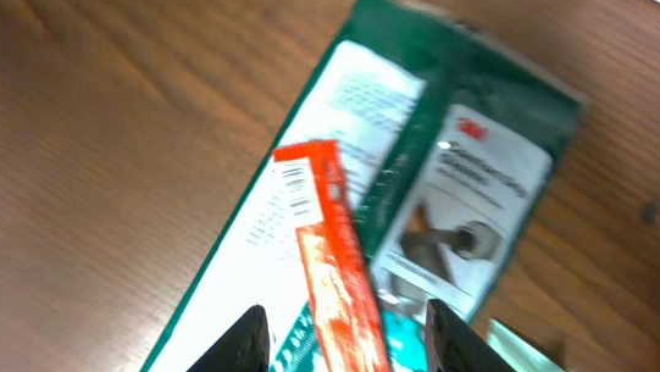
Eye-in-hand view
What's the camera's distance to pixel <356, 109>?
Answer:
200 millimeters.
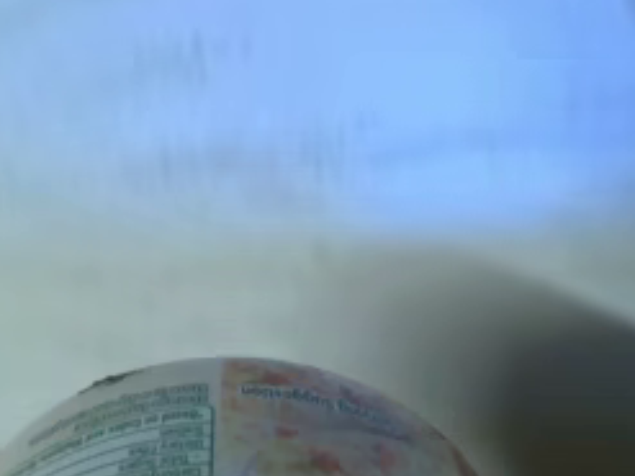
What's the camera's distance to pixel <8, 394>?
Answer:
277 millimeters.
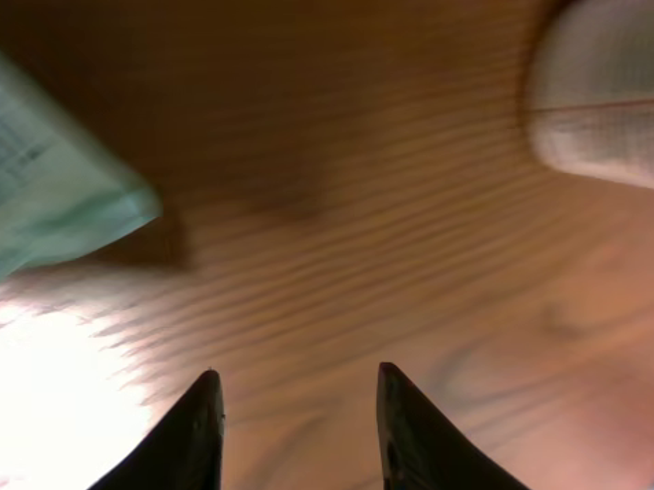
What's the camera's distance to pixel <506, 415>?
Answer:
238 millimeters.
